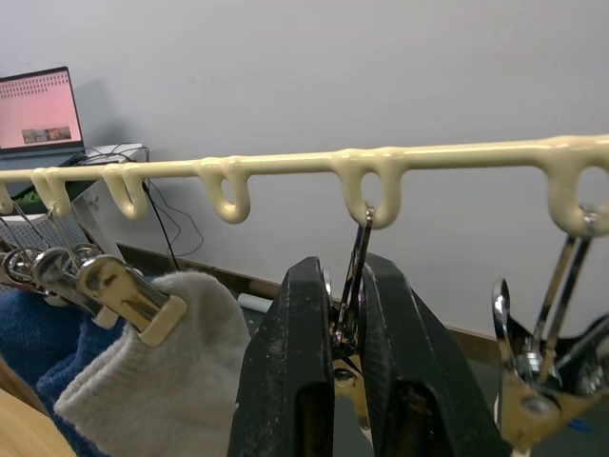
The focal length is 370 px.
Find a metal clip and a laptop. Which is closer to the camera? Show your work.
Metal clip: at (107, 280), depth ≈ 10.8 cm
Laptop: at (41, 135), depth ≈ 104.0 cm
Depths: 10.8 < 104.0
Closer to the camera: metal clip
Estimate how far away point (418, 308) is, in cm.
7.3
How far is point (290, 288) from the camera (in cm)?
7.7
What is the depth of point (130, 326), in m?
0.117
